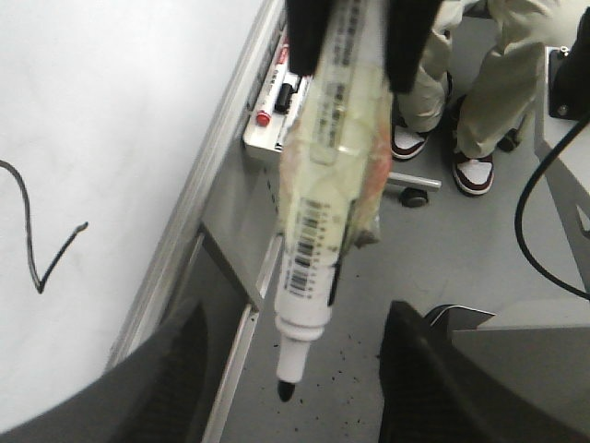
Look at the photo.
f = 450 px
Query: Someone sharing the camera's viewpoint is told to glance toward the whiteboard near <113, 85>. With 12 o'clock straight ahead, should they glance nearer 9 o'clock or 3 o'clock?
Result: 9 o'clock
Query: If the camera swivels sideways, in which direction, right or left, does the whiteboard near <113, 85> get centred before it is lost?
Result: left
